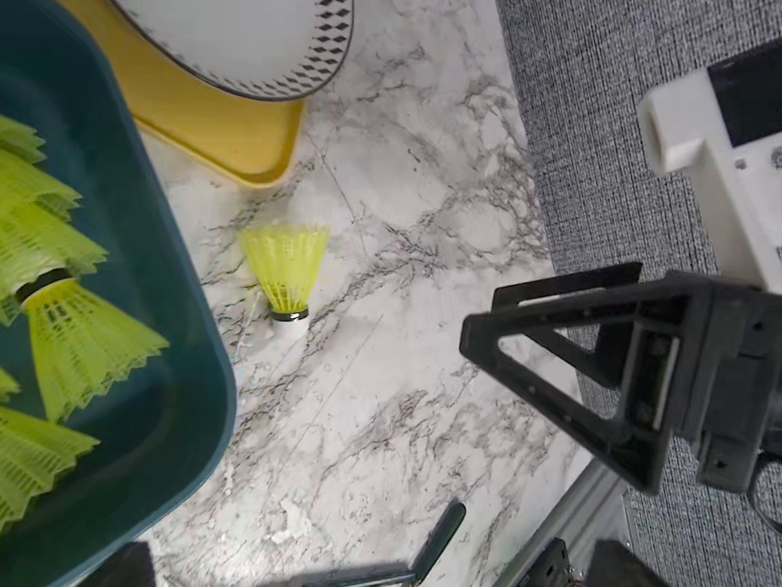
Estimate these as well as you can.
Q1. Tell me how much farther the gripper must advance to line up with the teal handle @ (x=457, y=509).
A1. It's 9.9 in.

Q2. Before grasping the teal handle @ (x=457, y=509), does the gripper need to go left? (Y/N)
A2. N.

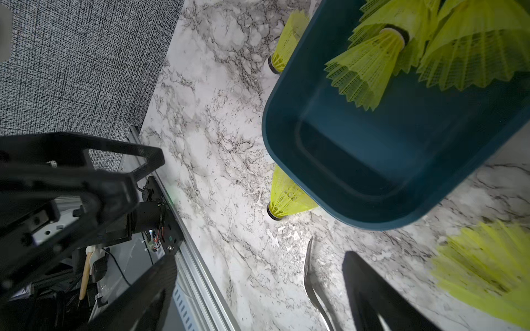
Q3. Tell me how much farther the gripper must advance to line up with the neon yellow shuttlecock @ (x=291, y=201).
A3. It's 4.5 in.

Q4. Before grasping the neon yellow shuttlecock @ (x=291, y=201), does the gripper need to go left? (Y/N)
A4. N.

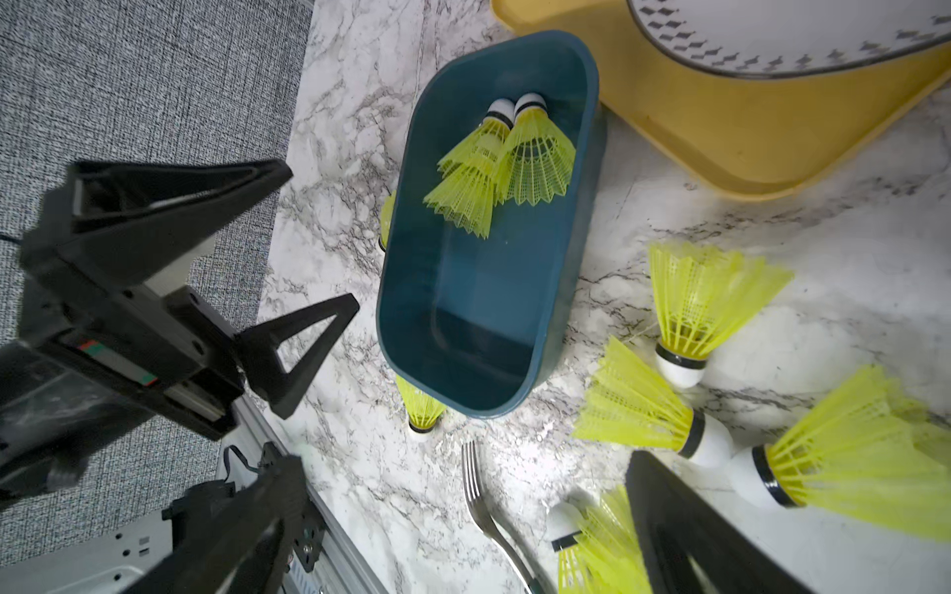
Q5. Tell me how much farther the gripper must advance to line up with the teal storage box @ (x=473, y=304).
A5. It's 8.3 in.

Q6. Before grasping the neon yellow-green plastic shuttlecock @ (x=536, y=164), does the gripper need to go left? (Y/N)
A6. N.

